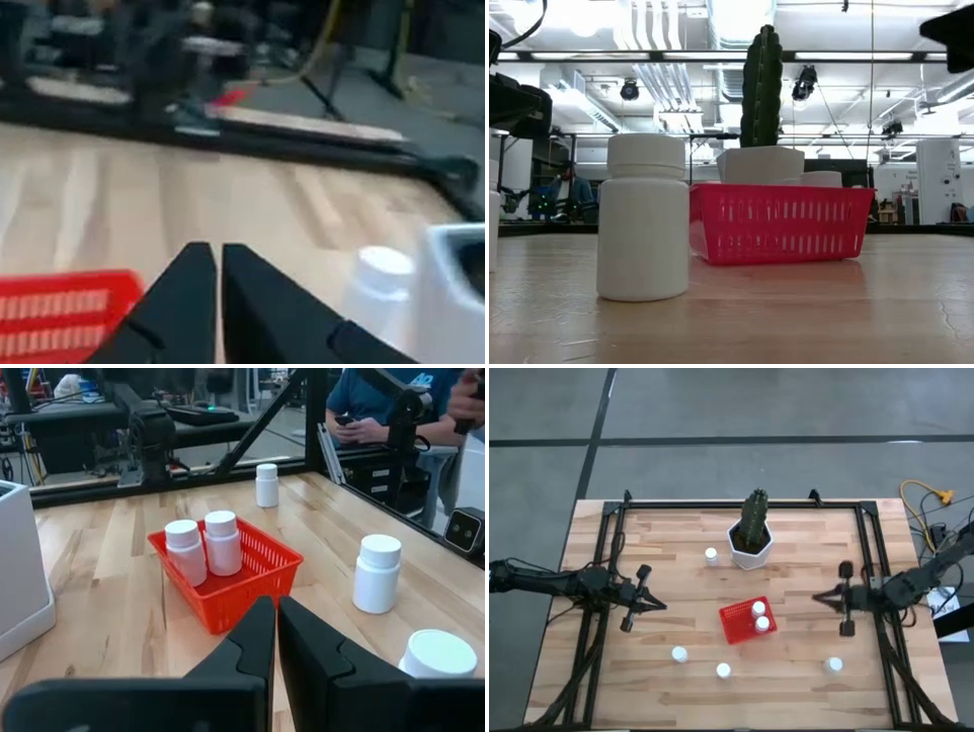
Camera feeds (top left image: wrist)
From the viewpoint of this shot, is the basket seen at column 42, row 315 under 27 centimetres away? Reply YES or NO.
NO
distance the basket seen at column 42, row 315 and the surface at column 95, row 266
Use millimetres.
116
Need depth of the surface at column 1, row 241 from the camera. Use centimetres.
48.8
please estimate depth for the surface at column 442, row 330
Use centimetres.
31.4
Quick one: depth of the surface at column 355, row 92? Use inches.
155.7
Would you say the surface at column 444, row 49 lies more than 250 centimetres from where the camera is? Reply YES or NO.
YES
